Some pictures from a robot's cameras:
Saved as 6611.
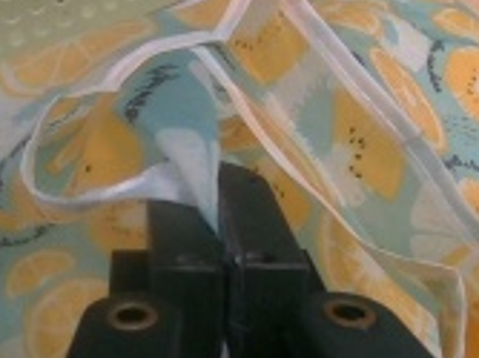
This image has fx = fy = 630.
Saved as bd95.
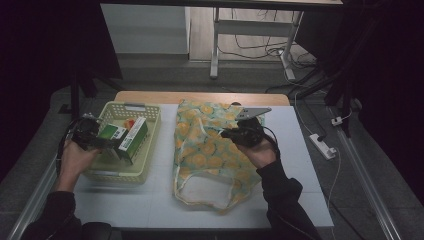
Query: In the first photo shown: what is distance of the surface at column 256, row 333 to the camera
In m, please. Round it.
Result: 0.08
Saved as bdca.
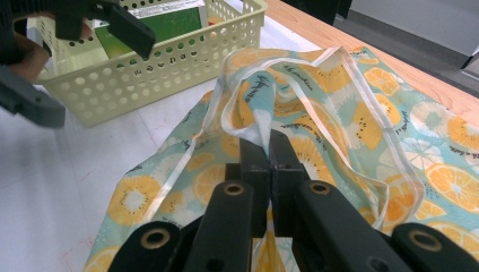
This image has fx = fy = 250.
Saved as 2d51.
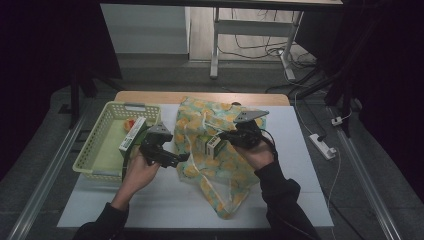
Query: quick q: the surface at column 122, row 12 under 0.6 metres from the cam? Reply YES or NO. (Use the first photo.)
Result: YES.
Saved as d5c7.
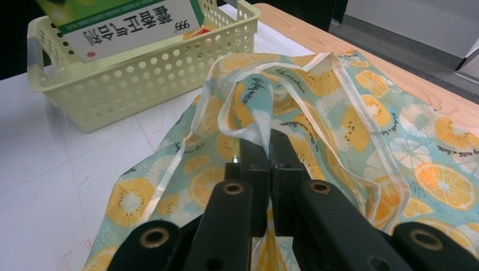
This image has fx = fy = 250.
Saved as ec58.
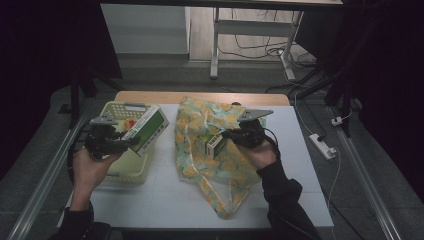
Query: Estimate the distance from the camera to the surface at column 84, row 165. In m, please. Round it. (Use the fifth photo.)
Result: 0.29
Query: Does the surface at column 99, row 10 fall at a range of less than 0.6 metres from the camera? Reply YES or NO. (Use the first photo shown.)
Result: YES.
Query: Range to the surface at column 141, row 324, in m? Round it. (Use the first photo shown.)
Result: 0.07
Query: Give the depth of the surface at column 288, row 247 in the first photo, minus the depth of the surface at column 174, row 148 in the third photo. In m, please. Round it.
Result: -0.15
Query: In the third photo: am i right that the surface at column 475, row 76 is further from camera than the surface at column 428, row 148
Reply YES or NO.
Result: YES.
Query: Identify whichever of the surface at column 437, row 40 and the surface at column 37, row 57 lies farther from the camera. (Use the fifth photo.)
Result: surface at column 437, row 40
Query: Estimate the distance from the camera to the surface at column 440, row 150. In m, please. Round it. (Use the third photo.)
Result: 0.25
